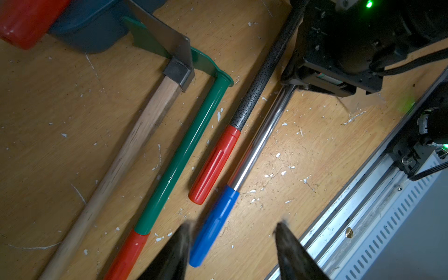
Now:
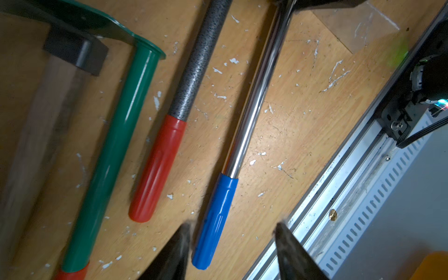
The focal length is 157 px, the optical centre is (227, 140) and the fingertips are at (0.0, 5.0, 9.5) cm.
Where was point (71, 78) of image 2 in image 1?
[173, 92]
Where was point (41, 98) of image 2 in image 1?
[153, 102]
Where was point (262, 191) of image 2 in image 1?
[288, 199]
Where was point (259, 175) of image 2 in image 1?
[287, 184]
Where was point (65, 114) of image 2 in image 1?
[163, 115]
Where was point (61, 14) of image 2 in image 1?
[179, 52]
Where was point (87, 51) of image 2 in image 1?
[187, 76]
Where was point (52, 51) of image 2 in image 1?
[167, 74]
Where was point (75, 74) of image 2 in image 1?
[176, 89]
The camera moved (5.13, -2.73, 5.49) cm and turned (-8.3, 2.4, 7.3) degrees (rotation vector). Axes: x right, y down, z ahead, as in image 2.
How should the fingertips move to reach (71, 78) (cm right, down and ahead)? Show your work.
In image 1: (173, 92)
Lens distortion: small
Corrected for the turn = (173, 92) rotated by (8.3, -2.4, -7.3) degrees = (155, 73)
Shift in x = 155 − 71 = 84 px
Pixels from centre = 155 − 227 = -72 px
Depth = (focal length × move right − pixels from centre × move ahead) ÷ shift = (157 × 5.13 − (-72) × 5.49) ÷ 84 = (805.41 − (-395.28)) ÷ 84 = 1200.69 ÷ 84 = 14.3 cm
Right of the camera ≈ -14.3 cm
Down from the camera ≈ -5.3 cm
From the fingertips = (right, down, depth) − fingertips = (-14.3, -5.3, 14.3) − (0.0, 5.0, 9.5) = (-14.3, -10.3, 4.8) cm
Between the fingers? no
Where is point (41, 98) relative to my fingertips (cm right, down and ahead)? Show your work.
In image 1: (153, 102)
Lens distortion: small
Corrected for the turn = (153, 102) rotated by (8.3, -2.4, -7.3) degrees = (135, 87)
Shift in x = 135 − 41 = 94 px
Pixels from centre = 135 − 227 = -92 px
Depth = (focal length × move right − pixels from centre × move ahead) ÷ shift = (157 × 5.13 − (-92) × 5.49) ÷ 94 = (805.41 − (-505.08)) ÷ 94 = 1310.49 ÷ 94 = 13.9 cm
Right of the camera ≈ -16.5 cm
Down from the camera ≈ -3.5 cm
From the fingertips = (right, down, depth) − fingertips = (-16.5, -3.5, 13.9) − (0.0, 5.0, 9.5) = (-16.5, -8.5, 4.4) cm
Between the fingers? no
